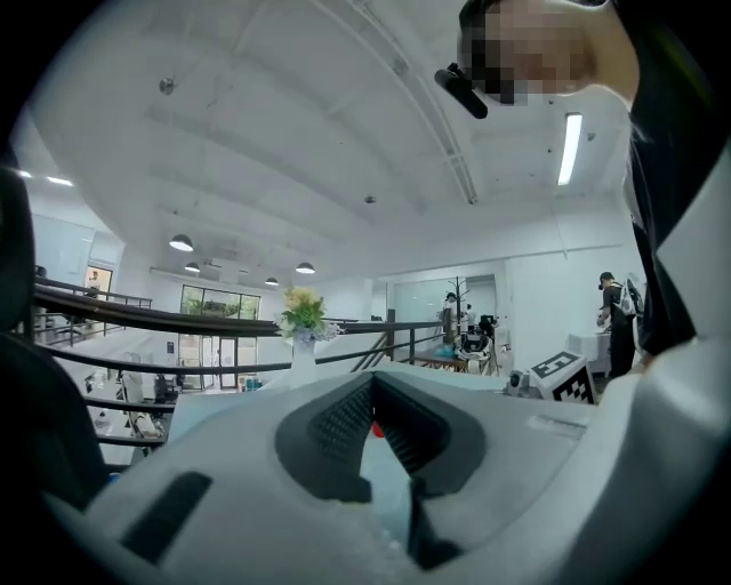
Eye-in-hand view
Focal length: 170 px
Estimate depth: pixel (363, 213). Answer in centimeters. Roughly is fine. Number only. 418
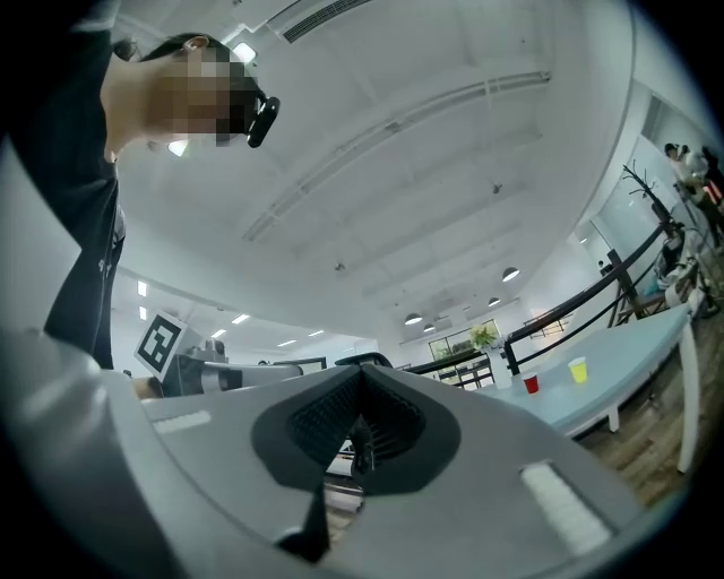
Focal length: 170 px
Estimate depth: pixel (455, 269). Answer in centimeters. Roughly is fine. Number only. 517
